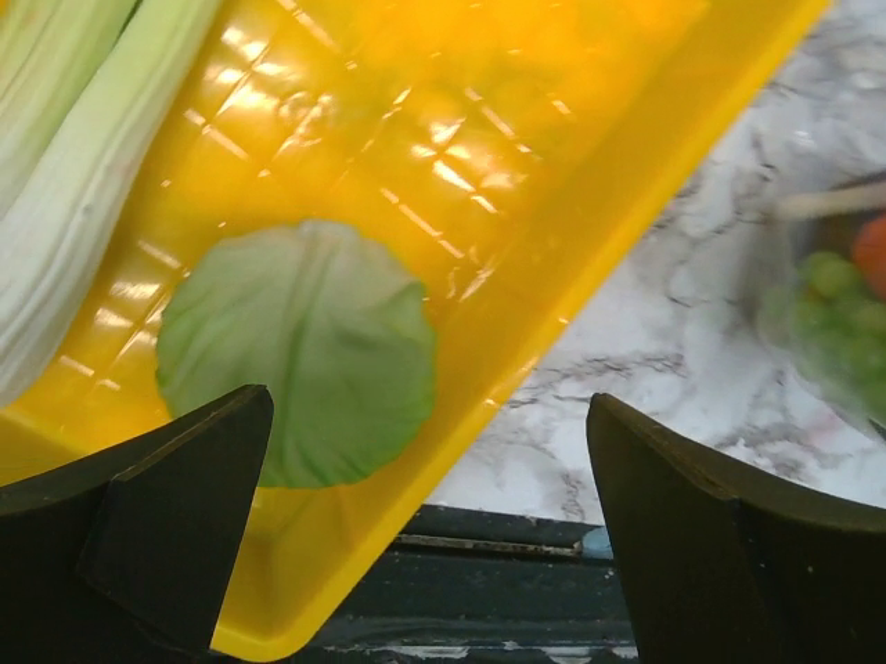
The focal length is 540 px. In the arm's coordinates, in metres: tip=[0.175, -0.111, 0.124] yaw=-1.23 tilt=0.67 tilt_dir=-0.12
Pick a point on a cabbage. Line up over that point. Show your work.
Cabbage: at (306, 310)
Going straight down, the gripper lands at: (394, 368)
Gap right in the picture ≈ -0.027 m
Gap up in the picture ≈ 0.020 m
Picture right, in the arm's axes = (cos(yaw), sin(yaw)) = (cos(-1.23), sin(-1.23)) = (0.334, -0.942)
Picture up, in the arm's axes = (-sin(yaw), cos(yaw)) = (0.942, 0.334)
Move = gap right · picture right + gap up · picture up = -0.027 · (0.334, -0.942) + 0.020 · (0.942, 0.334) = (0.010, 0.032) m
Target = tip + move = (0.175, -0.111) + (0.010, 0.032) = (0.185, -0.079) m
Distance to move = √(0.010² + 0.032²) = 0.034 m
Already lined up (within 0.02 m)? 0.034 ≥ 0.02, so no
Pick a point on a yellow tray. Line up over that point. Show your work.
Yellow tray: at (505, 139)
Going straight down, the gripper lands at: (394, 368)
Gap right in the picture ≈ 0.073 m
Gap up in the picture ≈ 0.077 m
Picture right, in the arm's axes = (cos(yaw), sin(yaw)) = (cos(-1.23), sin(-1.23)) = (0.334, -0.942)
Picture up, in the arm's axes = (-sin(yaw), cos(yaw)) = (0.942, 0.334)
Move = gap right · picture right + gap up · picture up = 0.073 · (0.334, -0.942) + 0.077 · (0.942, 0.334) = (0.097, -0.043) m
Target = tip + move = (0.175, -0.111) + (0.097, -0.043) = (0.272, -0.154) m
Distance to move = √(0.097² + (-0.043)²) = 0.106 m
Already lined up (within 0.02 m)? 0.106 ≥ 0.02, so no
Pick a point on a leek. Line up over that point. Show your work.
Leek: at (57, 228)
Going straight down, the gripper lands at: (394, 368)
Gap right in the picture ≈ -0.100 m
Gap up in the picture ≈ 0.046 m
Picture right, in the arm's axes = (cos(yaw), sin(yaw)) = (cos(-1.23), sin(-1.23)) = (0.334, -0.942)
Picture up, in the arm's axes = (-sin(yaw), cos(yaw)) = (0.942, 0.334)
Move = gap right · picture right + gap up · picture up = -0.100 · (0.334, -0.942) + 0.046 · (0.942, 0.334) = (0.010, 0.110) m
Target = tip + move = (0.175, -0.111) + (0.010, 0.110) = (0.185, -0.001) m
Distance to move = √(0.010² + 0.110²) = 0.110 m
Already lined up (within 0.02 m)? 0.110 ≥ 0.02, so no
